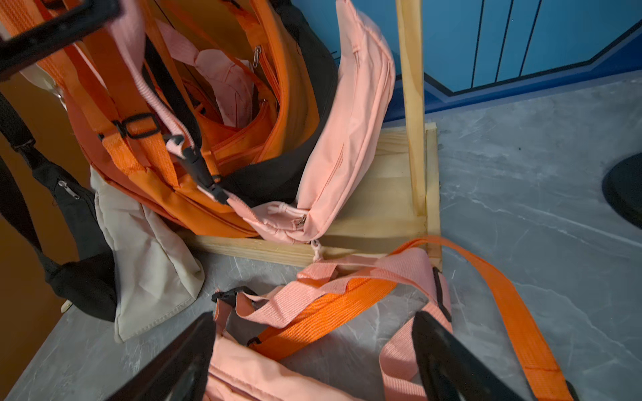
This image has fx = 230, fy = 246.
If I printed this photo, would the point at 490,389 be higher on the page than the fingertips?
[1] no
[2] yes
[1] no
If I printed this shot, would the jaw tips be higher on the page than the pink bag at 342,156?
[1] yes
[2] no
[2] no
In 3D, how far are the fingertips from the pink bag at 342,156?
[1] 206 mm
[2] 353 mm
[1] 206 mm
